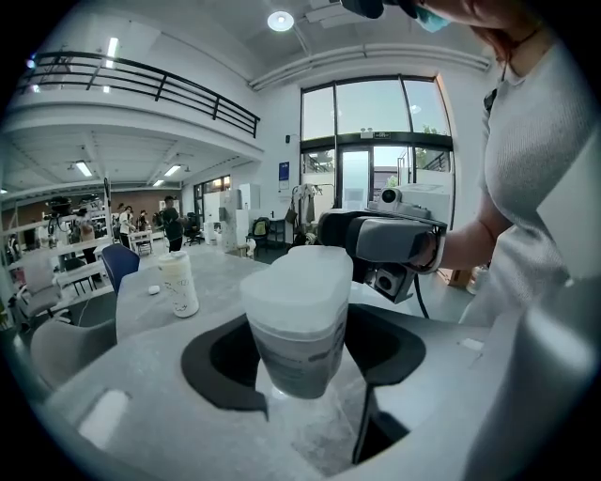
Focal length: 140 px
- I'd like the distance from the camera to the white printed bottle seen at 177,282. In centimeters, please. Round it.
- I'd say 28cm.
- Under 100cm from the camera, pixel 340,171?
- no
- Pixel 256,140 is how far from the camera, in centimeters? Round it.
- That's 325cm.
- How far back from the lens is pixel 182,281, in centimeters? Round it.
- Approximately 29cm.
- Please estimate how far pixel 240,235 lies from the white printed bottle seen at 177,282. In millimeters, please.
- About 3536mm.
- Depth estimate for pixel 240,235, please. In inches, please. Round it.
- Close to 140in.
